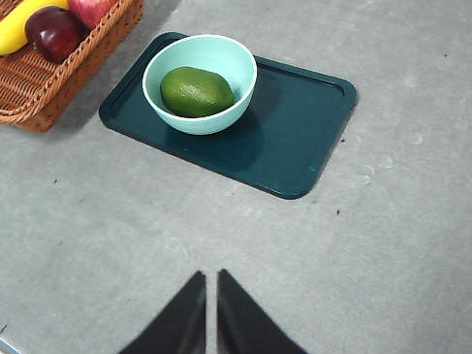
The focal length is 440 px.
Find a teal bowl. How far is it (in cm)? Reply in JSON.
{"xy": [199, 50], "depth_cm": 48.6}
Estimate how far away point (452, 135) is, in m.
0.440
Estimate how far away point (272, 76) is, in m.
0.511
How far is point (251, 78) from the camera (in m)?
0.450
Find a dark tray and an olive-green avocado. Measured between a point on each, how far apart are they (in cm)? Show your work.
Dark tray: pixel (298, 133), depth ≈ 46.3 cm
Olive-green avocado: pixel (197, 91), depth ≈ 45.3 cm
Offset in the image plane ≈ 11.5 cm
Depth offset = 46.3 - 45.3 = 1.0 cm
Total distance = √(offset in the image plane² + depth offset²) = √(11.5² + 1.0²) = 11.5 cm
